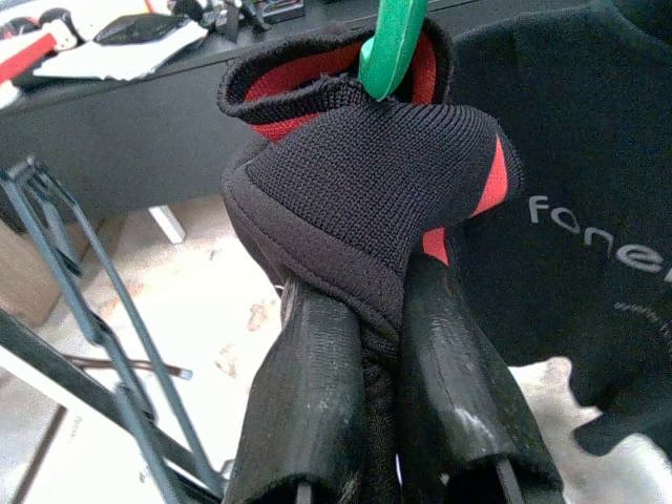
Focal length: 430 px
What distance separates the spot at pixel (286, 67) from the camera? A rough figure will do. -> approximately 9 cm
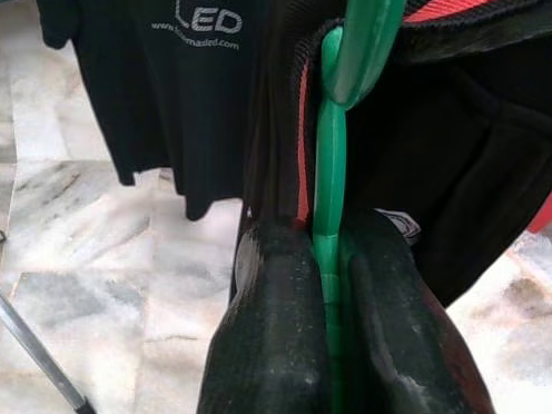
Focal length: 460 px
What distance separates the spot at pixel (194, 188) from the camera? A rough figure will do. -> approximately 89 cm
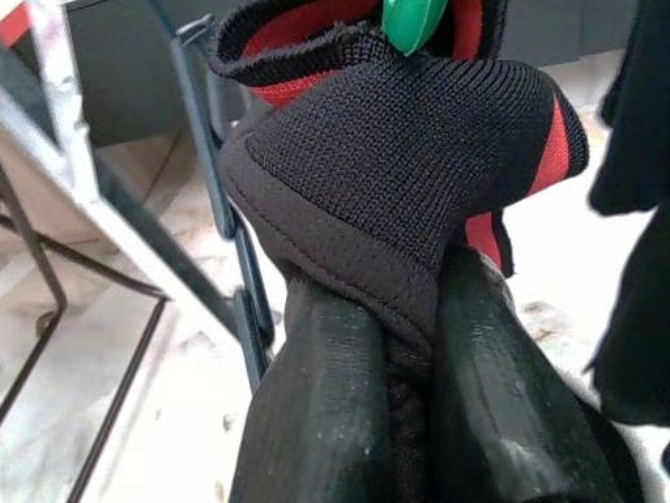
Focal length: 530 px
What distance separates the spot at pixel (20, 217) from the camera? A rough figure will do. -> approximately 84 cm
